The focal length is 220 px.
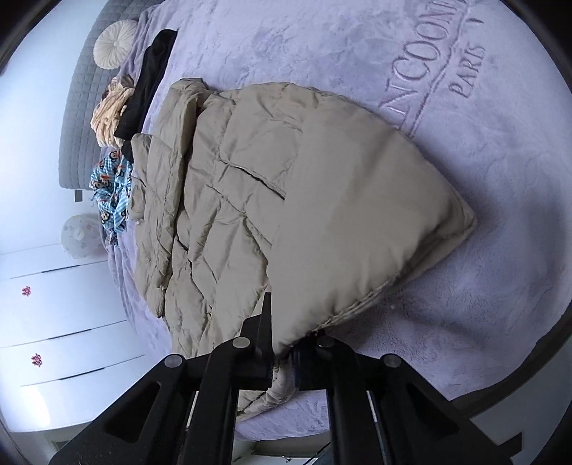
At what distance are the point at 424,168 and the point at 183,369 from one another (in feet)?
0.41

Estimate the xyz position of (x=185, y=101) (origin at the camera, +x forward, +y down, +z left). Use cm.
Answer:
(22.2, -18.3, 12.0)

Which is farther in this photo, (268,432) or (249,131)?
(268,432)

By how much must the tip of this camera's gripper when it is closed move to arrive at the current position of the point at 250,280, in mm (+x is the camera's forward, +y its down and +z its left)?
(52, -6, 25)

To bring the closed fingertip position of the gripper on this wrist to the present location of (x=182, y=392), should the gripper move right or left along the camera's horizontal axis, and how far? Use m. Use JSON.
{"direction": "left", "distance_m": 0.034}

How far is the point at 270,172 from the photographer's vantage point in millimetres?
167

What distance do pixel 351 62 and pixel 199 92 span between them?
197 mm

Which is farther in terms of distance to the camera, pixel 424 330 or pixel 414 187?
pixel 424 330

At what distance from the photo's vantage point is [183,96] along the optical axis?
252mm

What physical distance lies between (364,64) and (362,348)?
0.21 metres

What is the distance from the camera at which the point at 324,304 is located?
80mm

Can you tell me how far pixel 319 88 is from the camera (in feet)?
0.50

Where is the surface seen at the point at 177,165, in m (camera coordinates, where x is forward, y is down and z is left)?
(0.269, -0.108, 0.140)

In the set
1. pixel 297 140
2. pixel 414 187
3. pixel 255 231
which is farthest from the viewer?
pixel 255 231

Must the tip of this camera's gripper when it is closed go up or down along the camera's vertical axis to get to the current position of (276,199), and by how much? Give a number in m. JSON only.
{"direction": "up", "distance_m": 0.070}

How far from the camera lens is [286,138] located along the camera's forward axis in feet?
0.51

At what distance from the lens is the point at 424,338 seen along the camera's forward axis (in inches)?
4.14

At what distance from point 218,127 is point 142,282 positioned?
446 mm

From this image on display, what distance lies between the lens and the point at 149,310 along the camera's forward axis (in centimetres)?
64.5

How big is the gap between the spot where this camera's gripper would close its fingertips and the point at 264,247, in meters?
0.06

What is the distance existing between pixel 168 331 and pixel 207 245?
42.5 centimetres

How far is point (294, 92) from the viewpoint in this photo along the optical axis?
0.15 meters

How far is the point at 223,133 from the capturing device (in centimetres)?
22.4

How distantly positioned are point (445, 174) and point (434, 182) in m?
0.03

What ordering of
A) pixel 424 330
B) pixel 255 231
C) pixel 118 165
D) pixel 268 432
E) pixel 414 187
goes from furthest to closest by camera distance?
pixel 118 165, pixel 268 432, pixel 255 231, pixel 424 330, pixel 414 187

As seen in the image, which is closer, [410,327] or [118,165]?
[410,327]

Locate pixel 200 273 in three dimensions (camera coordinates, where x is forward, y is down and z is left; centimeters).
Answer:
(27.4, 3.7, 10.2)
